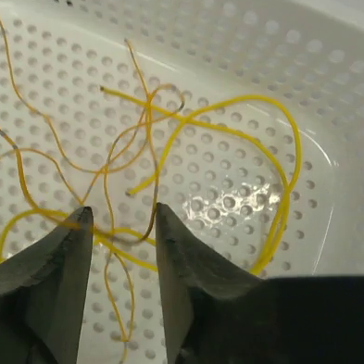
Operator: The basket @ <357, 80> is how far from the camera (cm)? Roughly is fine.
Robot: approximately 19 centimetres
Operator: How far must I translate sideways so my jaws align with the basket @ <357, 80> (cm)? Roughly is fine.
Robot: right by 12 centimetres
